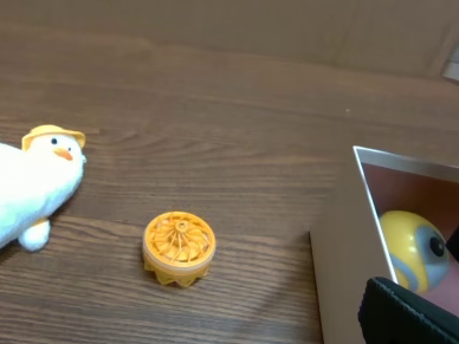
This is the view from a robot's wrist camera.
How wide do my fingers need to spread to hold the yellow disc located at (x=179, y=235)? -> ~5.0cm
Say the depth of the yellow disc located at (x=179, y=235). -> ~27.5cm
